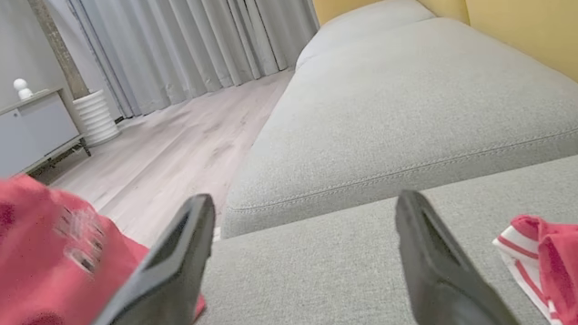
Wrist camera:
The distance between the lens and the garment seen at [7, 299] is 247 mm.
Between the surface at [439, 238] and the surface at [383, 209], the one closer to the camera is the surface at [439, 238].
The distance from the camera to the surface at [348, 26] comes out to 1997 mm.
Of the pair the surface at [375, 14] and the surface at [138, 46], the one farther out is the surface at [138, 46].
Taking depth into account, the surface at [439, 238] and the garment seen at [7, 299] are 250 mm apart.
